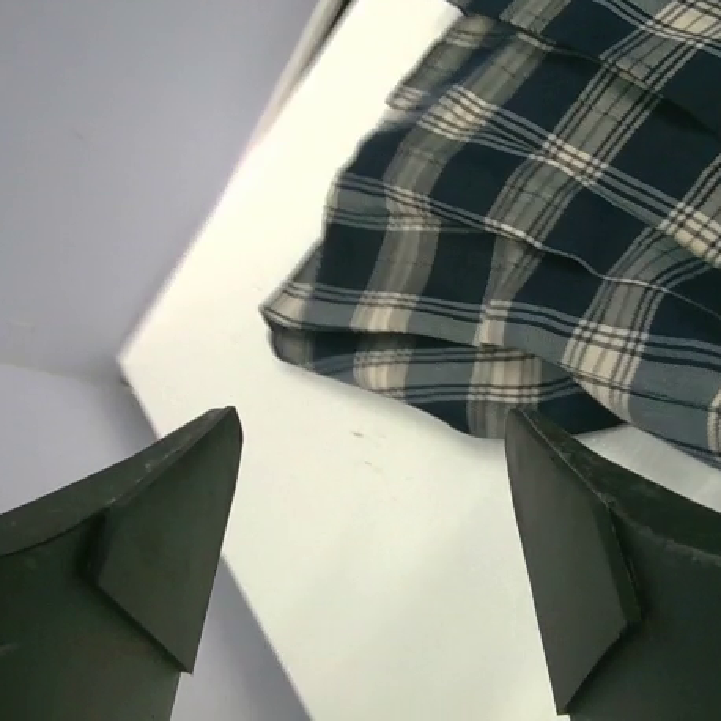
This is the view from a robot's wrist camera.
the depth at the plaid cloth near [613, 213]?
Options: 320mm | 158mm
320mm
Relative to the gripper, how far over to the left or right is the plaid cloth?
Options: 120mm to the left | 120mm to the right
120mm to the right
